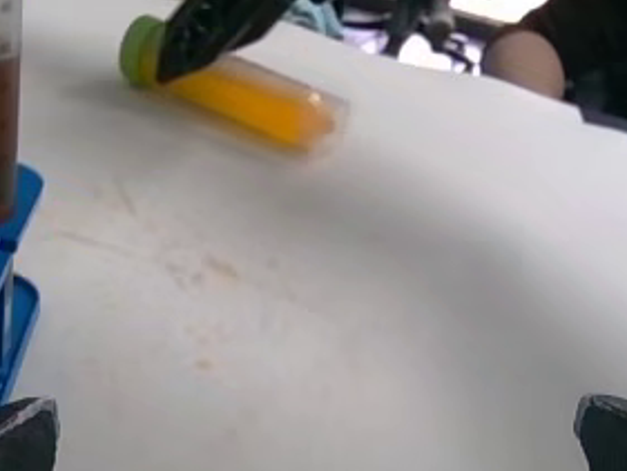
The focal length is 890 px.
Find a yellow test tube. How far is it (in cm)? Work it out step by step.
Location: (277, 108)
Endpoints: (124, 42), (330, 133)
Size in pixels = sqrt((330 - 124)^2 + (133 - 42)^2) = 225 px
Actual size ≈ 11.3 cm
Distance from the camera = focal length * actual size / size in pixels = 890 * 11.3 / 225 = 44.7 cm
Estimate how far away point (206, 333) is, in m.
0.283
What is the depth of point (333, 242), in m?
0.354
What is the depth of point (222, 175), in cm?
38.8
